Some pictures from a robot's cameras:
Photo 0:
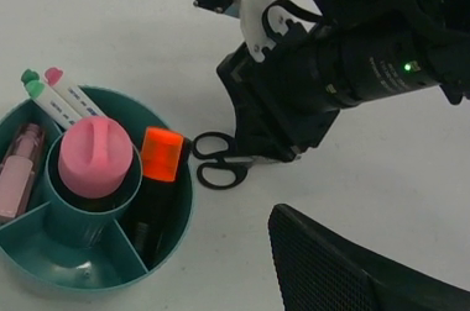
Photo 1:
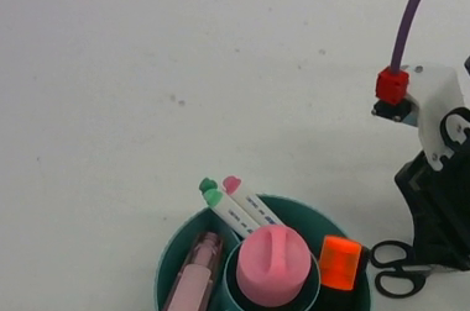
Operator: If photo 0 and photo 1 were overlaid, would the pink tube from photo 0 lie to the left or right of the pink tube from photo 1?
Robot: left
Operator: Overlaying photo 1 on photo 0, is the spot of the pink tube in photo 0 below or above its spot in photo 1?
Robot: above
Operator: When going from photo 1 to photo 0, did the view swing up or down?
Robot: down
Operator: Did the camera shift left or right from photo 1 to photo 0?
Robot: right
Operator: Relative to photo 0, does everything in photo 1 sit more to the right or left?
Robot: right
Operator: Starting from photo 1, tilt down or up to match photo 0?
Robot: down
